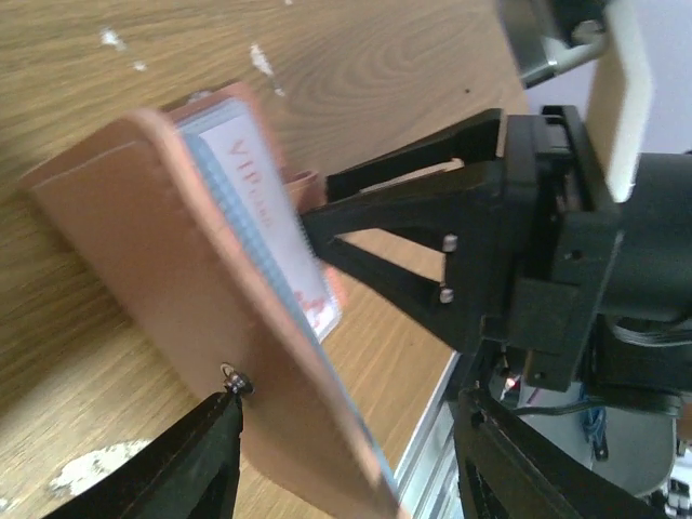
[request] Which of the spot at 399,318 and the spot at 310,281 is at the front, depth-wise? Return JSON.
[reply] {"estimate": "spot at 310,281"}
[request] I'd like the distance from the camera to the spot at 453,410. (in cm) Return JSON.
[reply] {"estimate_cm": 29.8}
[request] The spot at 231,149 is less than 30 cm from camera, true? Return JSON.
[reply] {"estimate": true}
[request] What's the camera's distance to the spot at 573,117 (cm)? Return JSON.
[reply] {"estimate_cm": 15.2}
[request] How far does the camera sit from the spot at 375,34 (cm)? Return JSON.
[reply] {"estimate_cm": 23.5}
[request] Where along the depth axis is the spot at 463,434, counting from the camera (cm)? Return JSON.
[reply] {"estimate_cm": 9.1}
